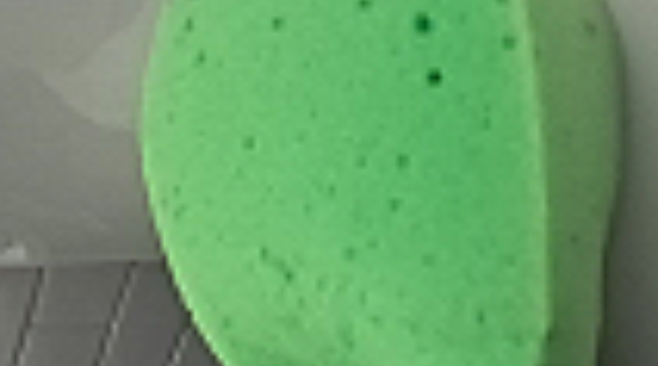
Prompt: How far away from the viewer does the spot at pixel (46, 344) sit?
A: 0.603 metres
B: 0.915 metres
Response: A

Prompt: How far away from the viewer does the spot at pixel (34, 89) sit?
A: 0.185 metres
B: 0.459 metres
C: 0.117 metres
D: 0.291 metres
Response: D

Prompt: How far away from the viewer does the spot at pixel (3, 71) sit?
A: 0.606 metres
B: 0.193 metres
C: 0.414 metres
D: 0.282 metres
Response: D

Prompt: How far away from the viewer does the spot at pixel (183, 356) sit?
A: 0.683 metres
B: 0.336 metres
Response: A

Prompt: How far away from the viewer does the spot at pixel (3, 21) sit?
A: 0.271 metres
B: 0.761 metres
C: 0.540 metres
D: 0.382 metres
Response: A

